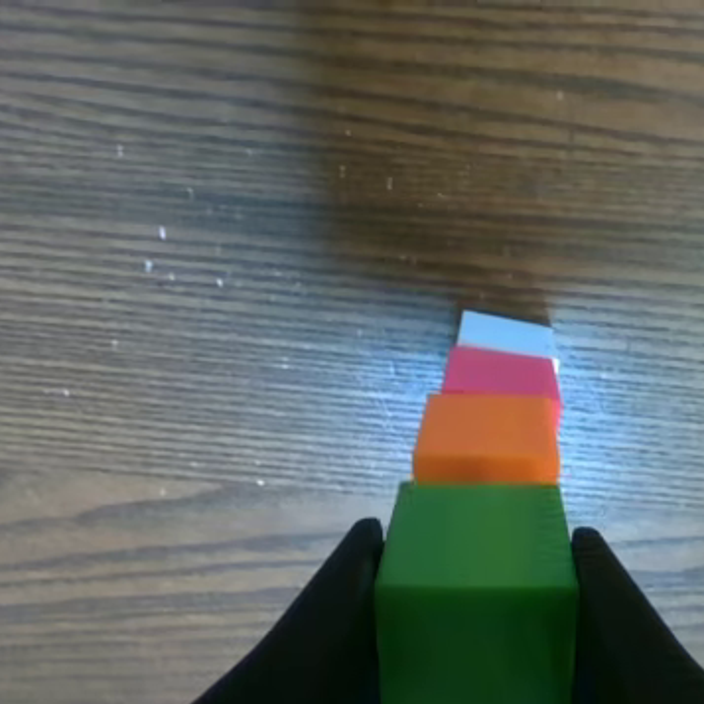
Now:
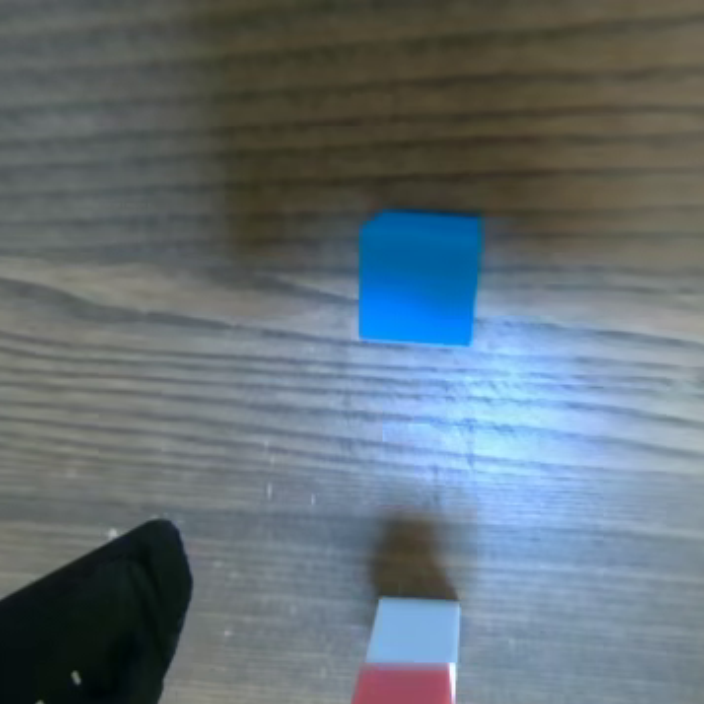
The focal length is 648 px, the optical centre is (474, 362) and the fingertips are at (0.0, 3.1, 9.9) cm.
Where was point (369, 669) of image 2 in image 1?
[464, 349]
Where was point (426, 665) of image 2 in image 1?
[527, 354]
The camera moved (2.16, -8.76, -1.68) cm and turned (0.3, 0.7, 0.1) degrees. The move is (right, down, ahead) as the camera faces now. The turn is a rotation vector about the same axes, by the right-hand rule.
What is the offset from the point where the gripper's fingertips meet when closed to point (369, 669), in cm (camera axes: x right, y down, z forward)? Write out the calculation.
In image 1: (464, 349)
Lens distortion: small
Without the rotation = (464, 349) rotated by (-0.3, -0.7, -0.1) degrees = (456, 352)
Disparity in y = 352 - 669 = -317 px
Pixels from centre = 352 - 362 = -10 px
Depth = (focal length · move down - pixels from centre · move ahead) / disparity = (648 · (-8.76) - (-10) · (-1.68)) / (-317) = (-5676.48 - 16.8) / (-317) = -5693.28 / (-317) = 18.0 cm
Right of the camera = (x - centre x) · depth / focal length = (369 - 474) · 18.0 / 648 = -2.9 cm
Down from the camera = (y - centre y) · depth / focal length = (669 - 362) · 18.0 / 648 = 8.5 cm
From the fingertips = (right, down, depth) - fingertips = (-2.9, 8.5, 18.0) - (0.0, 3.1, 9.9) = (-2.9, 5.4, 8.1) cm
Would the fingertips close on that exact spot? no
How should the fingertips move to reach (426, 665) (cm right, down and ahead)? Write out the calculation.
In image 1: (527, 354)
Lens distortion: small
Without the rotation = (527, 354) rotated by (-0.3, -0.7, -0.1) degrees = (519, 357)
Disparity in y = 357 - 665 = -308 px
Pixels from centre = 357 - 362 = -5 px
Depth = (focal length · move down - pixels from centre · move ahead) / disparity = (648 · (-8.76) - (-5) · (-1.68)) / (-308) = (-5676.48 - 8.4) / (-308) = -5684.88 / (-308) = 18.5 cm
Right of the camera = (x - centre x) · depth / focal length = (426 - 474) · 18.5 / 648 = -1.4 cm
Down from the camera = (y - centre y) · depth / focal length = (665 - 362) · 18.5 / 648 = 8.7 cm
From the fingertips = (right, down, depth) - fingertips = (-1.4, 8.7, 18.5) - (0.0, 3.1, 9.9) = (-1.4, 5.6, 8.6) cm
Would the fingertips close on that exact spot? no
